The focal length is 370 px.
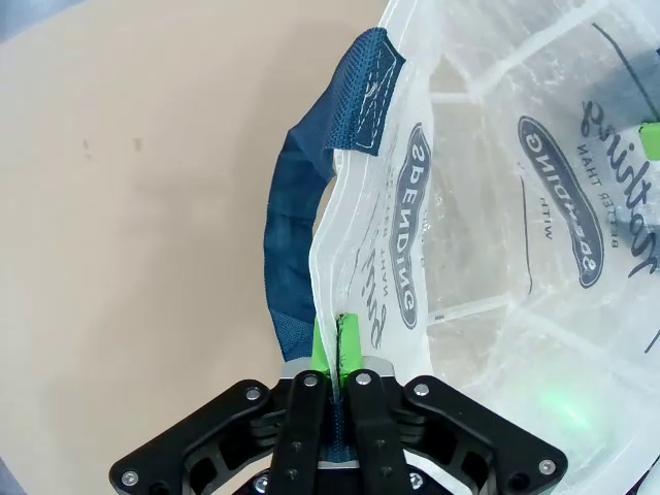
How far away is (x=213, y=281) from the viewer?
0.347 metres

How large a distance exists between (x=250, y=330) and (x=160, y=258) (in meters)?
0.113

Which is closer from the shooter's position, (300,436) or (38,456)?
(300,436)

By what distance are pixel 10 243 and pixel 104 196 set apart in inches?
5.16

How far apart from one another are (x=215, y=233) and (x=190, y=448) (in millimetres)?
280

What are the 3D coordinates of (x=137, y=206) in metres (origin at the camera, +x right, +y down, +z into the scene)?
(-0.183, -0.044, 0.323)

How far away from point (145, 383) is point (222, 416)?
1.025ft

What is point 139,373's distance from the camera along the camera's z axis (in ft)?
1.114

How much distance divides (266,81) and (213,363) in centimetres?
28.5

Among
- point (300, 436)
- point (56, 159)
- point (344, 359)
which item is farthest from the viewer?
point (56, 159)

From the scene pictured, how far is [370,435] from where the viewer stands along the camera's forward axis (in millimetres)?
83

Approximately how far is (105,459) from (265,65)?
1.561 ft

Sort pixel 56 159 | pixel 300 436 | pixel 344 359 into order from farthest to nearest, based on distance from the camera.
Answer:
pixel 56 159
pixel 344 359
pixel 300 436

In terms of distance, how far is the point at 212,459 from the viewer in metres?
0.086

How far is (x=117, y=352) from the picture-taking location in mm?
332

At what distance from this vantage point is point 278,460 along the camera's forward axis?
0.076 metres

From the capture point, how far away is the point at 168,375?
346 mm

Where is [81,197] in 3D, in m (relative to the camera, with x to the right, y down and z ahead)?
(-0.243, -0.054, 0.309)

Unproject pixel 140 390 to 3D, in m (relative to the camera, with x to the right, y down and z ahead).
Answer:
(-0.199, 0.145, 0.341)

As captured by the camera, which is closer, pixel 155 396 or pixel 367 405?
pixel 367 405

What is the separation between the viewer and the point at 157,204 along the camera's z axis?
1.073 ft

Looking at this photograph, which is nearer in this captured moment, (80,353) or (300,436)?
(300,436)

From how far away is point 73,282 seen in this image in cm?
31.5
